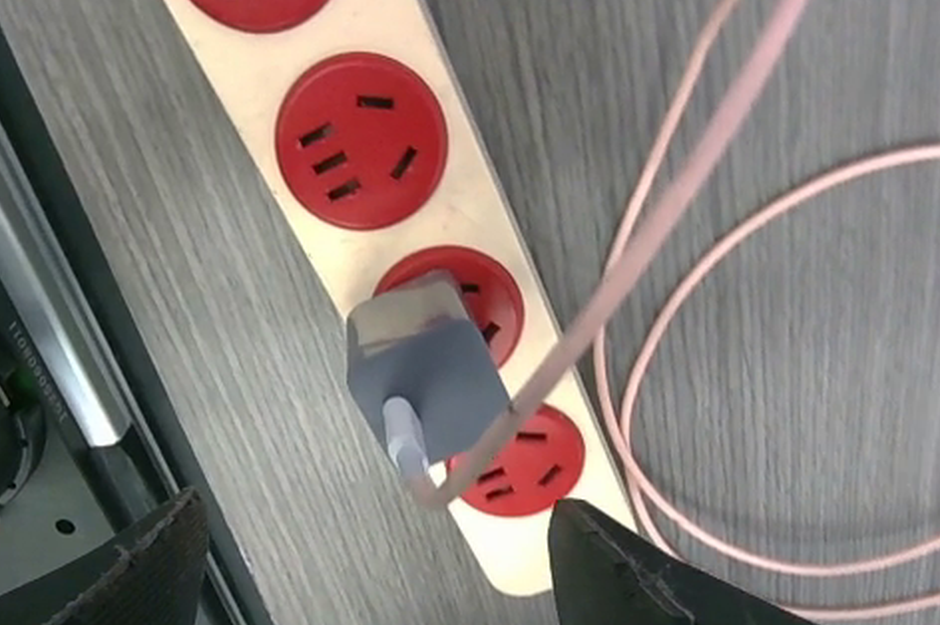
Query: With y pointing up, when moving the mouse from the plug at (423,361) to the cream power strip at (311,36), is the vertical offset positive or negative?
Result: positive
Query: In a top-to-bottom list of what's in the photo, would the plug be placed after the white power strip at (373,12)?
Result: yes
